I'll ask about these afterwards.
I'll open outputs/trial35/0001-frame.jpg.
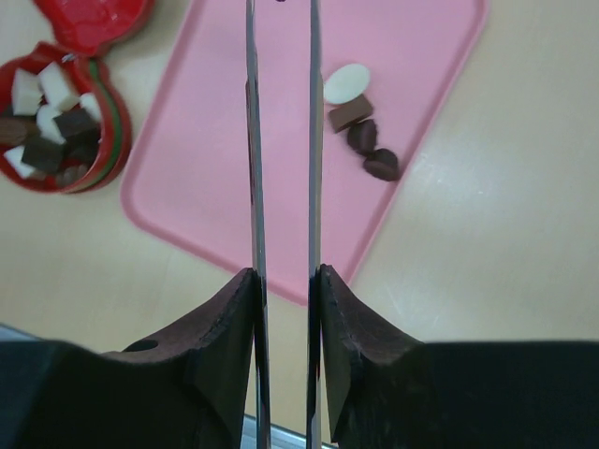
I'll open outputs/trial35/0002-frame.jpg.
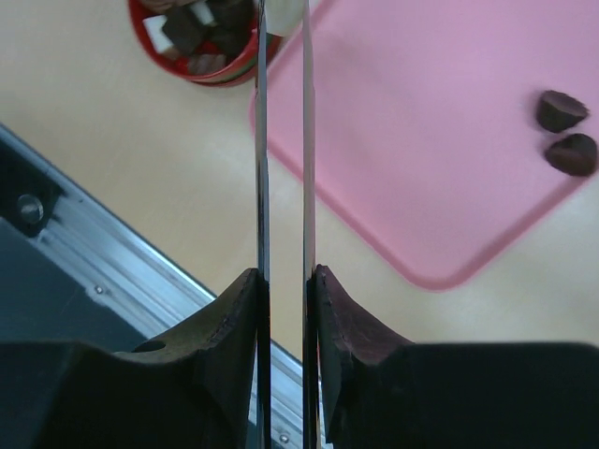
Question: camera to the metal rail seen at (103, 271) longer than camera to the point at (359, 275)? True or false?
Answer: True

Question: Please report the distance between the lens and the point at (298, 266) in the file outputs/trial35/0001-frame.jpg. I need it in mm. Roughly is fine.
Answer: 333mm

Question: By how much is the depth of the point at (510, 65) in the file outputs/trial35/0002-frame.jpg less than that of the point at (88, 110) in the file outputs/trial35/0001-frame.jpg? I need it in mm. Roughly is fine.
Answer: 60mm

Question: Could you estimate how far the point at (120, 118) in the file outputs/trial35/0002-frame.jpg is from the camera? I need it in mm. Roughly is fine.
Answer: 332mm

